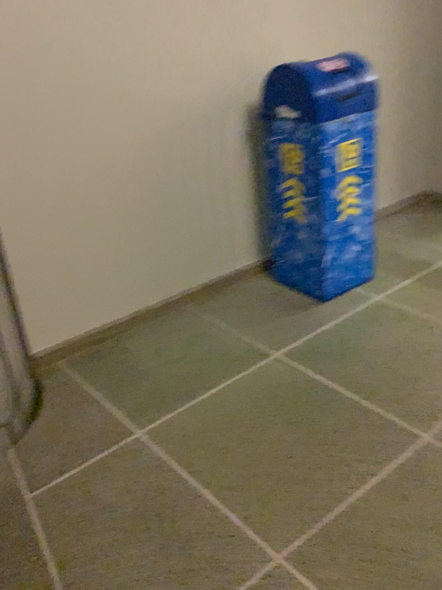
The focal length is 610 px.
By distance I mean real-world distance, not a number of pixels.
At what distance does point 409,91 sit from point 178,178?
1651mm

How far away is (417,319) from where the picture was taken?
8.81 ft

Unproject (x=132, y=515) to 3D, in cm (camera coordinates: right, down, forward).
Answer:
(-26, 66, 186)

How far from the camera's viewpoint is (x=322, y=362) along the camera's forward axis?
247 cm

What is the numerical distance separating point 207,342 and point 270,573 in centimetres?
120

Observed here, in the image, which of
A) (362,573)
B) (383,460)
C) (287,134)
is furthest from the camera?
(287,134)

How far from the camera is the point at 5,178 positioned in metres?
2.38

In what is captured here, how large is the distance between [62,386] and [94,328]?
1.16ft

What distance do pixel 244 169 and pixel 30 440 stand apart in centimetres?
154

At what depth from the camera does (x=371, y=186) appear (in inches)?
119

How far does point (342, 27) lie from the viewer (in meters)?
3.10

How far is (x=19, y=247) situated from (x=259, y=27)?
148cm

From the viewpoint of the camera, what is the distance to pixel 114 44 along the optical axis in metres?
2.40

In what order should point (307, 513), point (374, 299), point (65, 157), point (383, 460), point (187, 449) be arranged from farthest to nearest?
point (374, 299) → point (65, 157) → point (187, 449) → point (383, 460) → point (307, 513)

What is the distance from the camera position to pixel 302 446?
2.05 m

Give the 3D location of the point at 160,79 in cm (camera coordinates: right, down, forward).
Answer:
(-25, -90, 255)

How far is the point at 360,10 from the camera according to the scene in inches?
125

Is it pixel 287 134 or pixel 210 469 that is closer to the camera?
pixel 210 469

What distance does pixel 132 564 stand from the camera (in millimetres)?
1709

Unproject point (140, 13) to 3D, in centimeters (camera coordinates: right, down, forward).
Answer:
(-32, -112, 242)

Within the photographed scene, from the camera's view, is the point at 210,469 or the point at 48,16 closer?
the point at 210,469

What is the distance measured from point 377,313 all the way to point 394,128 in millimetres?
1410

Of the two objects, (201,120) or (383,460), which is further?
(201,120)
